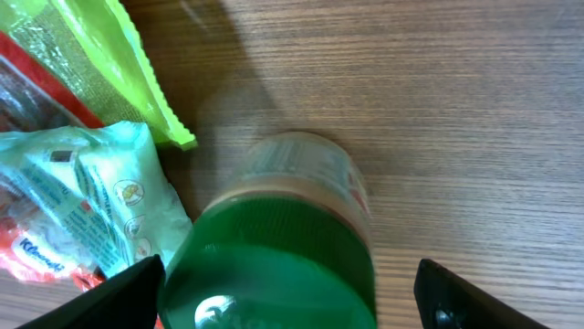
The side of the gripper that the pale green packet at (86, 172) is on is the left.
In the tool frame, the jar at (270, 270) is offset from the fingertips by 0.4 cm left, 1.7 cm up and 1.6 cm back.
Along the tool axis, the pale green packet at (86, 172) sits beyond the tool tip by 4.0 cm.
